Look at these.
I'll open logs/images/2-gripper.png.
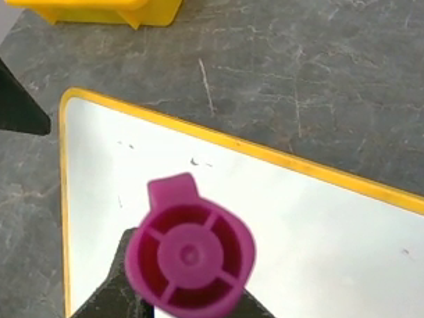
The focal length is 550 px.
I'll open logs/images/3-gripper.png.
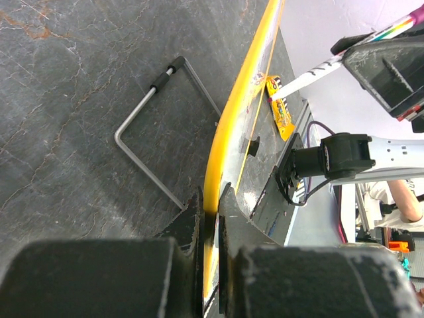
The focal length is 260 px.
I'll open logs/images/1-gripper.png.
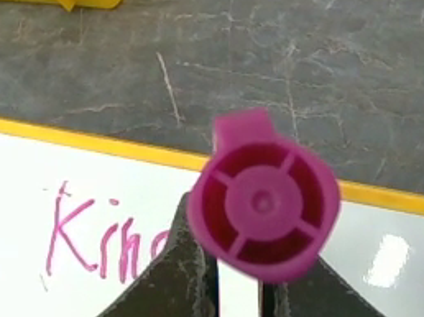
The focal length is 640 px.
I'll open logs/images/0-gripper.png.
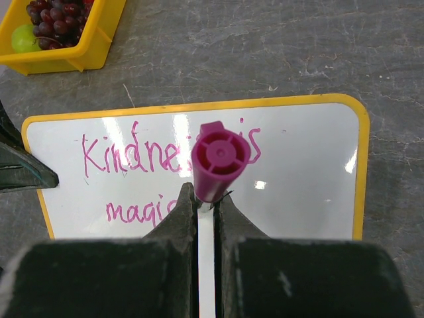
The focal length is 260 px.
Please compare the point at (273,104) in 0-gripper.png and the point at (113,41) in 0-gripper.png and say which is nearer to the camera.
The point at (273,104) in 0-gripper.png is nearer the lens.
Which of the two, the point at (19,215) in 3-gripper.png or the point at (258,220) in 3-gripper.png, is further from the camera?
The point at (258,220) in 3-gripper.png is farther.
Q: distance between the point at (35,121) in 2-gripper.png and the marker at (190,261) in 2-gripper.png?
Approximately 12.9 inches.
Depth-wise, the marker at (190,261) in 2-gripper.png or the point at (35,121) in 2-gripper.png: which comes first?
Should be the marker at (190,261) in 2-gripper.png.
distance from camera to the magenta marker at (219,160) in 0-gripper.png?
Approximately 2.4 inches.
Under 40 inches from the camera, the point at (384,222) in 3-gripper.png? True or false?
False
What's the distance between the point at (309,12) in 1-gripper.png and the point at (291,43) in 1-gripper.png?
1.0 inches
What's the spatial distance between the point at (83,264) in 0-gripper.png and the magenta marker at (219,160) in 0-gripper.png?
Estimated: 1.4 inches.
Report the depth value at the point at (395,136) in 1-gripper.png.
Roughly 14.1 inches.
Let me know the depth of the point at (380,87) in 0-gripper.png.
I'd say 11.5 inches.
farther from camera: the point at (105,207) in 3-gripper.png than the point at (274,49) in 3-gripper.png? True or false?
False
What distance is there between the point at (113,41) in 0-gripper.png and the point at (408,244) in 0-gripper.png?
My estimate is 20.5 inches.
